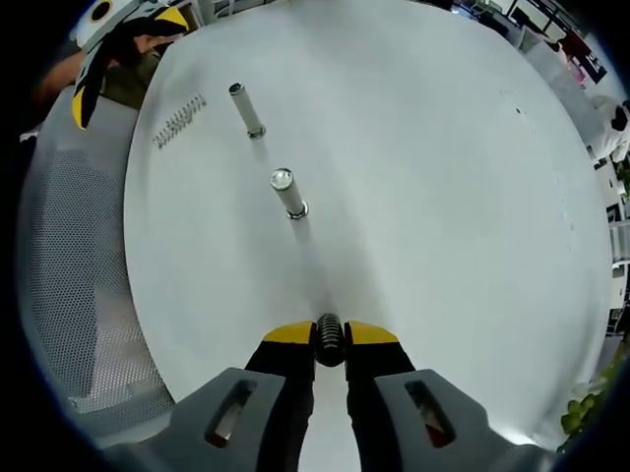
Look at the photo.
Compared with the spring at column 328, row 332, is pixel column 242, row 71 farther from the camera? Yes
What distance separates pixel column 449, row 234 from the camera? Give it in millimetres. 147
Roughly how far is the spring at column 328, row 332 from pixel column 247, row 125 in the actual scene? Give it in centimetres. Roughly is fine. 17
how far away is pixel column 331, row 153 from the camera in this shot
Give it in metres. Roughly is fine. 0.16
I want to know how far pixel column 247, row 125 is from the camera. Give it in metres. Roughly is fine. 0.15
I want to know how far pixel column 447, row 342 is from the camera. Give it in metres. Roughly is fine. 0.13
